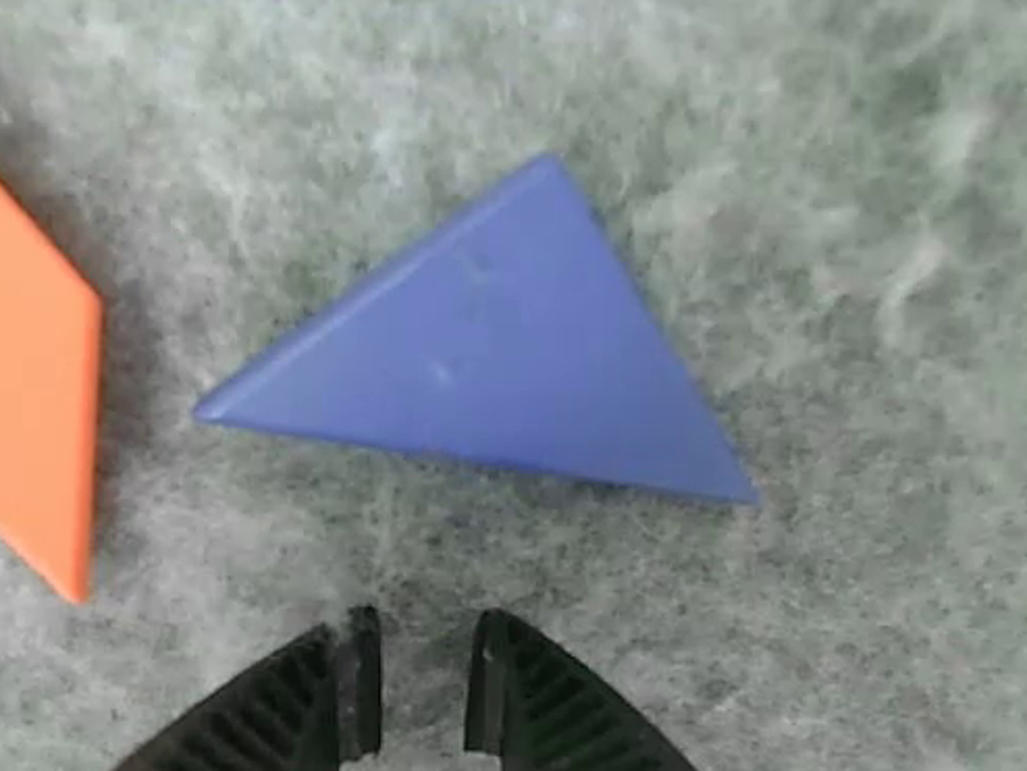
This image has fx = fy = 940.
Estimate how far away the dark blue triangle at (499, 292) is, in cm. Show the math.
Physical span ≈ 3.1 cm
Endpoints: (474, 460), (518, 168)
Apparent span = √((518 − 474)² + (460 − 168)²) = 295 px
Depth = focal length × physical span ÷ apparent span = 940 × 3.1 ÷ 295 = 9.9 cm
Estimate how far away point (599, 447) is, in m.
0.105
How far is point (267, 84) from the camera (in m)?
0.105
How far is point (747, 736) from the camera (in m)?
0.131
